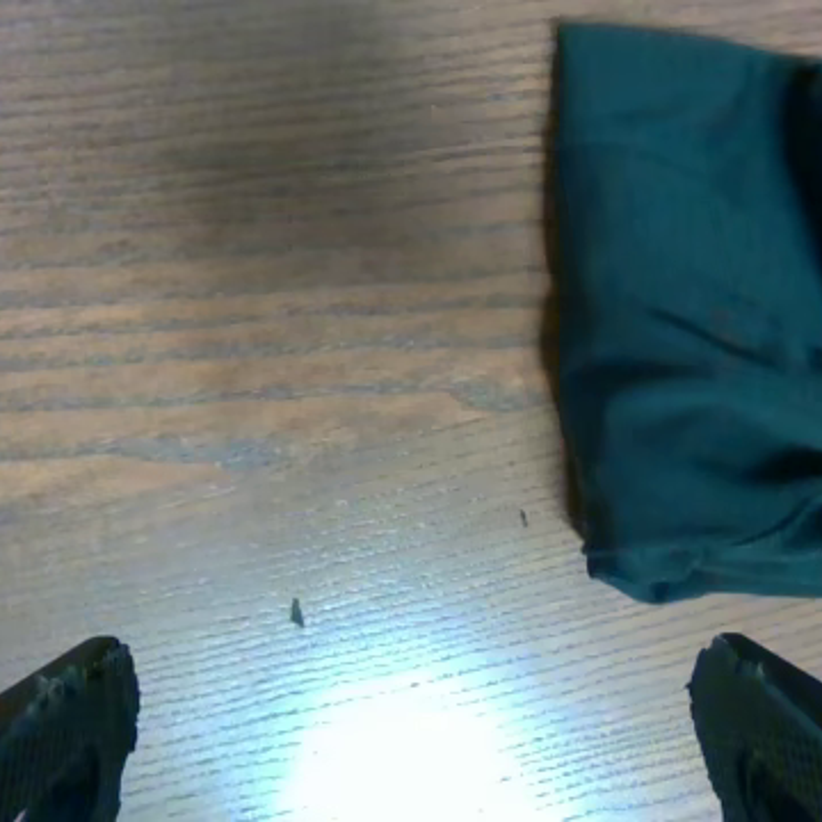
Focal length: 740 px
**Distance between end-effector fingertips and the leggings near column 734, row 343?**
20 centimeters

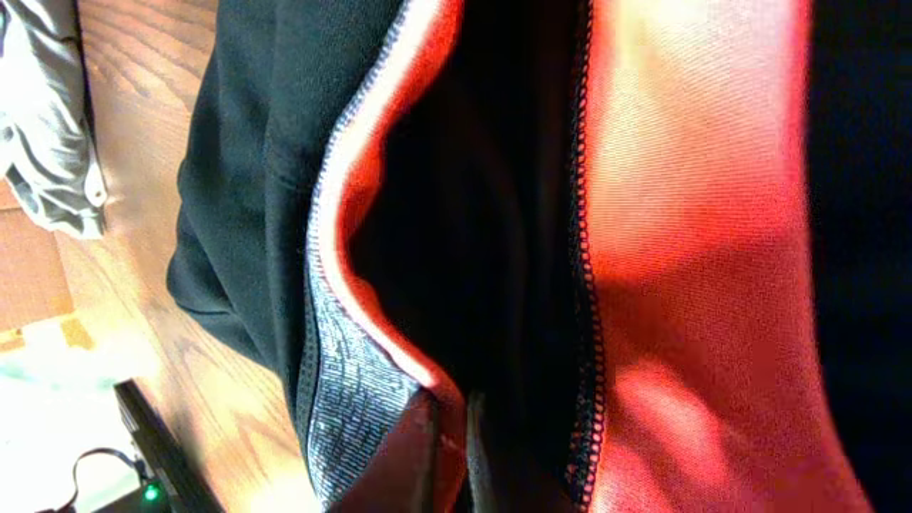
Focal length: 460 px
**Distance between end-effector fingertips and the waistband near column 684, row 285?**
6 centimeters

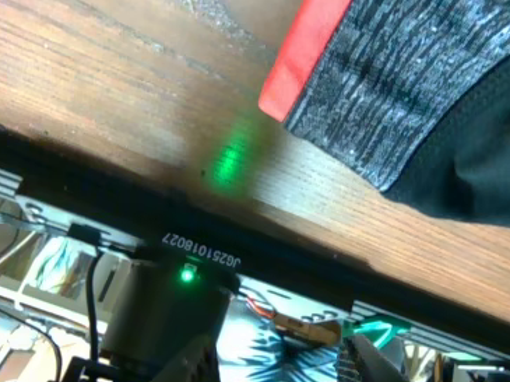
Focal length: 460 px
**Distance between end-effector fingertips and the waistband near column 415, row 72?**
8 centimeters

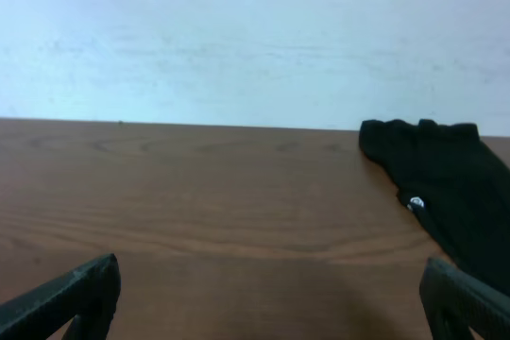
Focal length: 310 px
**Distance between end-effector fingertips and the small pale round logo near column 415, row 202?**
35 centimeters

